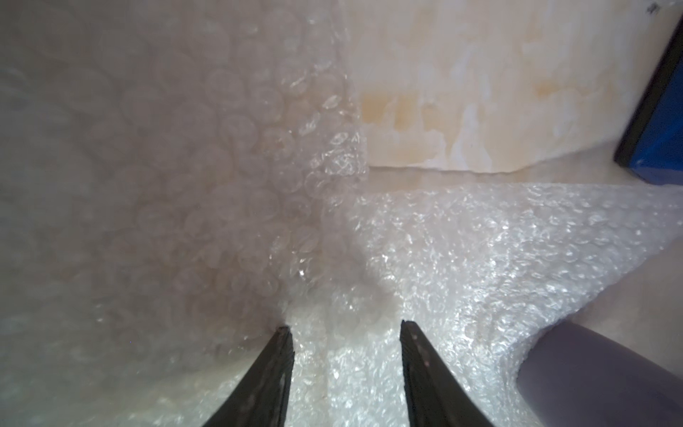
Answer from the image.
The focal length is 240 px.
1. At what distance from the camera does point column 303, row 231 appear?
~8.4 centimetres
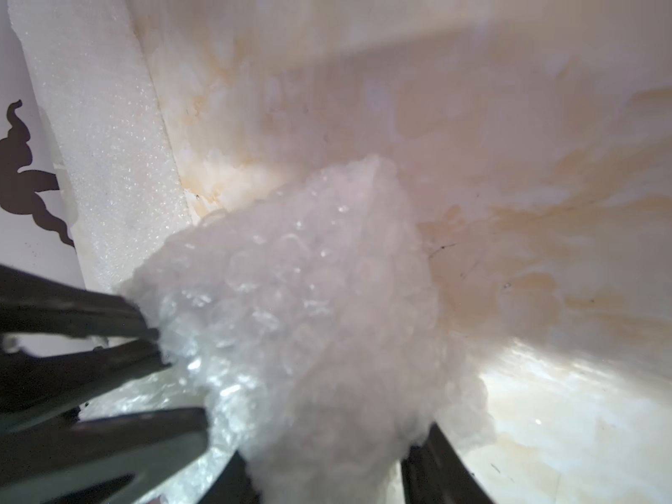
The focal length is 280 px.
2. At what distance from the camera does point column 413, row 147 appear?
~11.6 centimetres
